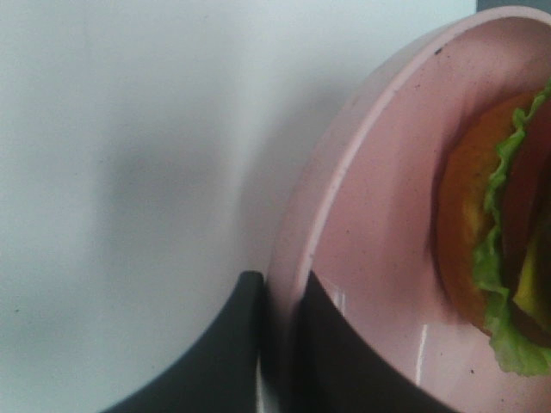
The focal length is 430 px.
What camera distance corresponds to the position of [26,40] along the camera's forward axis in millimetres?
150

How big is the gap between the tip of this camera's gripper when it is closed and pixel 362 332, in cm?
3.6

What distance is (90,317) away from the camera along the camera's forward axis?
0.516ft

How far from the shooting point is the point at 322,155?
0.104 meters

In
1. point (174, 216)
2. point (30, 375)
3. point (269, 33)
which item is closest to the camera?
point (30, 375)

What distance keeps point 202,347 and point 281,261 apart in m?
0.026

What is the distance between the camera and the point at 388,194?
0.136m

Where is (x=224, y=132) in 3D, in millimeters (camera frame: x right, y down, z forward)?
(-23, -26, 192)

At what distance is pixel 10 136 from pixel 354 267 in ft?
0.397

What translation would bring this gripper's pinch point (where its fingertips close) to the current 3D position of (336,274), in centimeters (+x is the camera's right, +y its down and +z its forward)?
(1.8, -0.6, 0.8)

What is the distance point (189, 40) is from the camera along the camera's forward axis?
0.185m

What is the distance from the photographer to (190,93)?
0.184 m

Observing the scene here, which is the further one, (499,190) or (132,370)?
(132,370)

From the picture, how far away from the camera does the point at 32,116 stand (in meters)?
0.150

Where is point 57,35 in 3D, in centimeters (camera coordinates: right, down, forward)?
(-7.8, -5.6, 15.6)

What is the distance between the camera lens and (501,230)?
0.129 m

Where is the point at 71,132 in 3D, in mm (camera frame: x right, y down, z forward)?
(-74, -21, 157)

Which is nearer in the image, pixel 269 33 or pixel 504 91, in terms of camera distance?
pixel 504 91

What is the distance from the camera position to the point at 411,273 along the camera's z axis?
0.482 feet

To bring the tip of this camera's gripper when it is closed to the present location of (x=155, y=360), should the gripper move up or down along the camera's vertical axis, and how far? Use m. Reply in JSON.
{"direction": "down", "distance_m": 0.035}

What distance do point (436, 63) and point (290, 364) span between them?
0.098 metres

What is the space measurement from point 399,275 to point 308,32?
13.8cm

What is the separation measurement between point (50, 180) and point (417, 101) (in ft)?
0.415

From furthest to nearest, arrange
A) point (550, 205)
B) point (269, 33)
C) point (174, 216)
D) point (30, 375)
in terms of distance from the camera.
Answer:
point (269, 33) > point (174, 216) > point (30, 375) > point (550, 205)

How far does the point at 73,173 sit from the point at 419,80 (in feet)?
0.401

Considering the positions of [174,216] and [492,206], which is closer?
[492,206]

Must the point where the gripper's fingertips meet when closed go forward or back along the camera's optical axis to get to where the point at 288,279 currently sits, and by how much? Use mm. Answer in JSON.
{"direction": "back", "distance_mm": 27}
